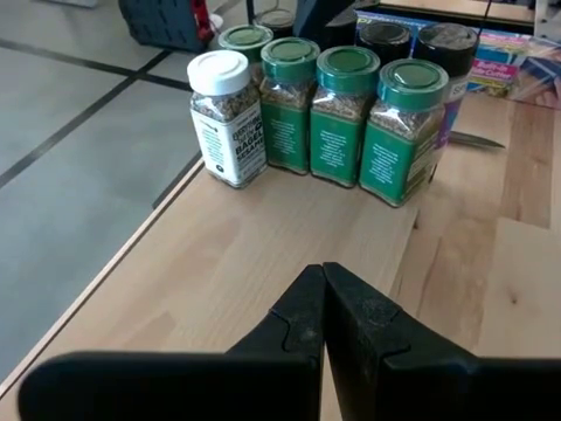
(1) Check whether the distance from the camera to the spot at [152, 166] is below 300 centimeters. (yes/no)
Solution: Yes.
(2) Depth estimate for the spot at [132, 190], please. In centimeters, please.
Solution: Around 155.8 centimeters.
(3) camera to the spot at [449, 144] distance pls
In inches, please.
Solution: Around 16.9 inches.
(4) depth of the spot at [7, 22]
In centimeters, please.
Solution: Around 282.5 centimeters.
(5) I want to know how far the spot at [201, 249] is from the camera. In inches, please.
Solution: Around 11.7 inches.
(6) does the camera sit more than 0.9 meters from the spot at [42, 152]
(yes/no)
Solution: Yes.
